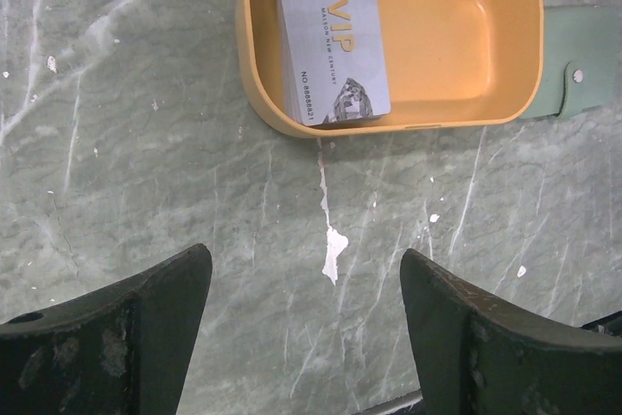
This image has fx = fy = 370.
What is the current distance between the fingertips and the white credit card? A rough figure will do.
0.10 m
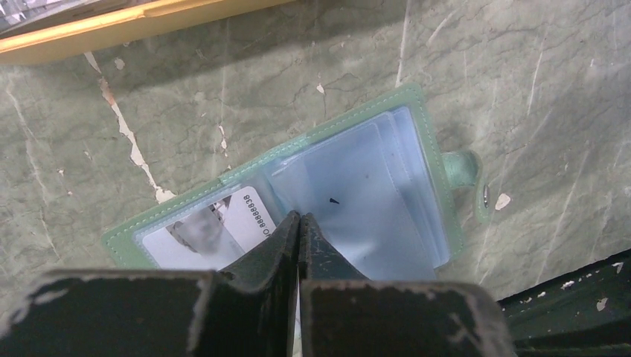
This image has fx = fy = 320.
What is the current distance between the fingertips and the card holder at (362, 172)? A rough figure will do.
0.04 m
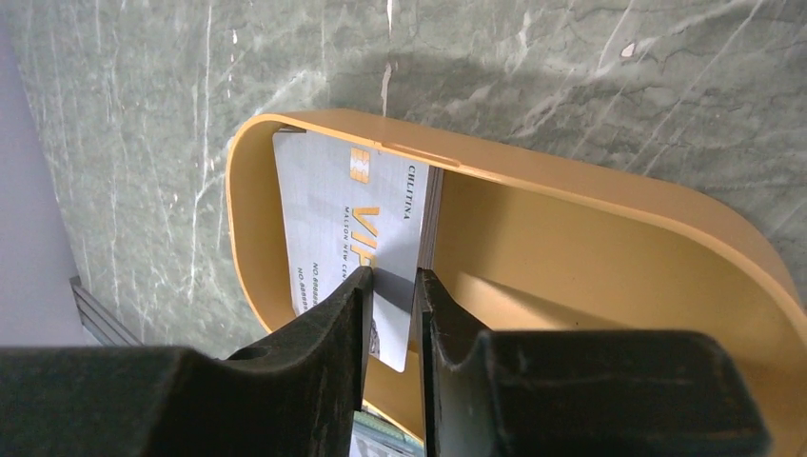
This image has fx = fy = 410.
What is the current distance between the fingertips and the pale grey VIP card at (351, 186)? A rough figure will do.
0.04 m
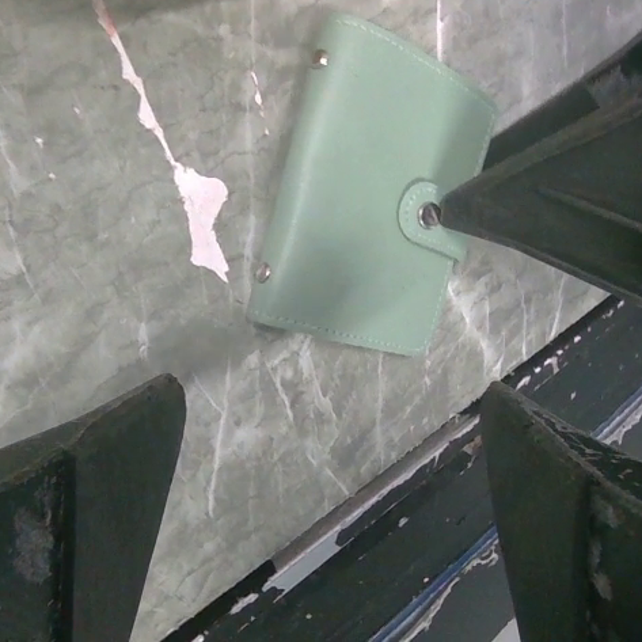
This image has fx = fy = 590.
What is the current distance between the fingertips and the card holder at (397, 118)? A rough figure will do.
0.10 m
